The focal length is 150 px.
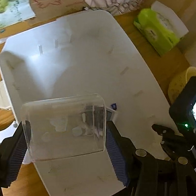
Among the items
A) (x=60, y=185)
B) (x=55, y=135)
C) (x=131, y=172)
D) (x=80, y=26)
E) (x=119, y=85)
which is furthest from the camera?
(x=119, y=85)

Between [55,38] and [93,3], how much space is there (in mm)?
184

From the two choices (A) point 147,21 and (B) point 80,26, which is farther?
(A) point 147,21

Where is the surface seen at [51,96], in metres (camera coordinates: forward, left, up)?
(0.298, 0.095, 0.002)

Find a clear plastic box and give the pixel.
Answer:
[65,127]

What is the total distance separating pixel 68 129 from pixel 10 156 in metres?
0.042

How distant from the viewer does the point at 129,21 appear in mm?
427

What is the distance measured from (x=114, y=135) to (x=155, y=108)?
22.1cm

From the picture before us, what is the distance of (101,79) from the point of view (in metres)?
0.337

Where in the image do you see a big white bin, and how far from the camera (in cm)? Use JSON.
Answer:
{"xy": [126, 58], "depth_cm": 31.5}

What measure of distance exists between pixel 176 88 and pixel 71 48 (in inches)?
11.14

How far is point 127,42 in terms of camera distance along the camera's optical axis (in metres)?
0.288

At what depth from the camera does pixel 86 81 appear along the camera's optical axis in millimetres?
327

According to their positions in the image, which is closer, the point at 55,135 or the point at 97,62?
the point at 55,135

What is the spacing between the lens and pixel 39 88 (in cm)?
29.6

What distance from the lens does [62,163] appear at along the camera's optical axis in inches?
10.59

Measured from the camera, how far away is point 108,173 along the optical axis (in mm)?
286

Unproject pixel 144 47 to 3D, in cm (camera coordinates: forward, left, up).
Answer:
(41.2, -14.2, 14.3)

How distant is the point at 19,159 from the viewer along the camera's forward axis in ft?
0.261
